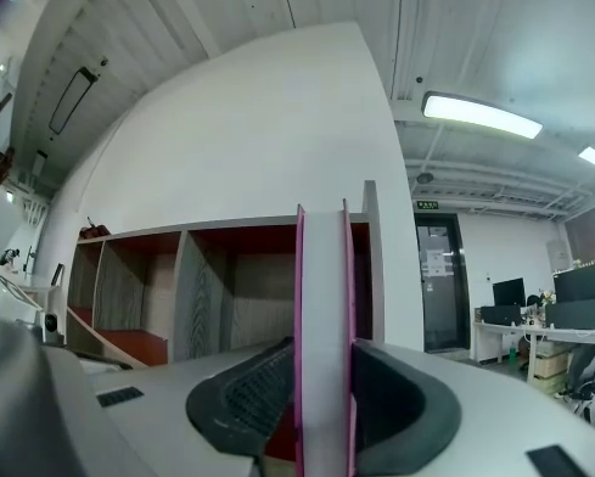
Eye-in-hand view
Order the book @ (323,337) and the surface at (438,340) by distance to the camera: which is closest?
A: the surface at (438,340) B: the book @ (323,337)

B

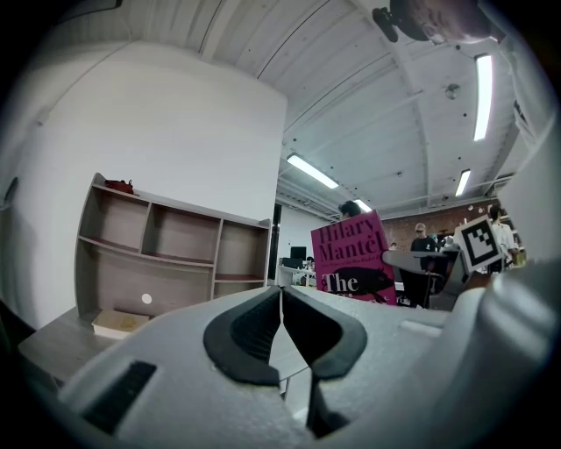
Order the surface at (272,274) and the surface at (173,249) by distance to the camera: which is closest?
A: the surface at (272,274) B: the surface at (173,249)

B

